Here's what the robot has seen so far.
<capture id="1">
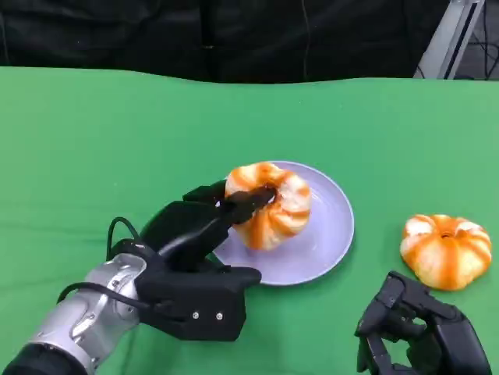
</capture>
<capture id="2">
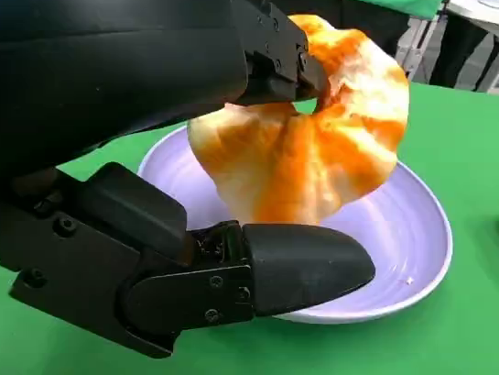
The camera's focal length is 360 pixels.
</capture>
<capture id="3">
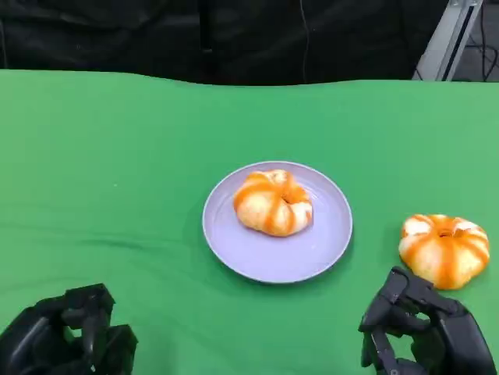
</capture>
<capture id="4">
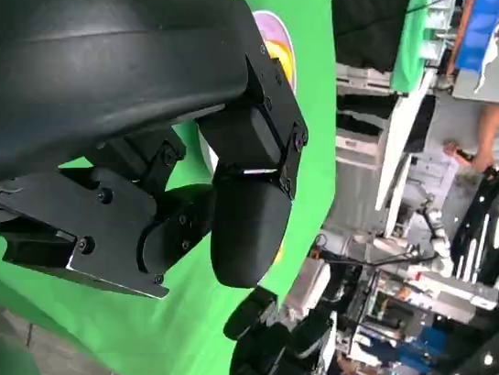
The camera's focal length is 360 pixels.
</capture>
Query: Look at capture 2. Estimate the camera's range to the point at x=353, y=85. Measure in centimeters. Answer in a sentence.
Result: The depth is 15.9 centimeters.
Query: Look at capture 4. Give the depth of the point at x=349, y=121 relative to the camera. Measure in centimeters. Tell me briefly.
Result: Depth: 163.7 centimeters.
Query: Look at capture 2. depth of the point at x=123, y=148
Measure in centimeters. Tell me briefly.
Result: Somewhere near 28.1 centimeters.
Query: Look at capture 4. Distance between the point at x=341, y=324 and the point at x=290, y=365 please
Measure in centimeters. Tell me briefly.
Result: Just about 291.9 centimeters.
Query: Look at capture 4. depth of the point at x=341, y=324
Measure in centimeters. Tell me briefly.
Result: About 297.4 centimeters.
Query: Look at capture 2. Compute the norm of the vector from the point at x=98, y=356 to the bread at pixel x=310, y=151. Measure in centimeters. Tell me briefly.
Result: Just about 12.6 centimeters.
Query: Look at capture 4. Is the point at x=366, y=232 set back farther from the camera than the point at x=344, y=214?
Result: No.
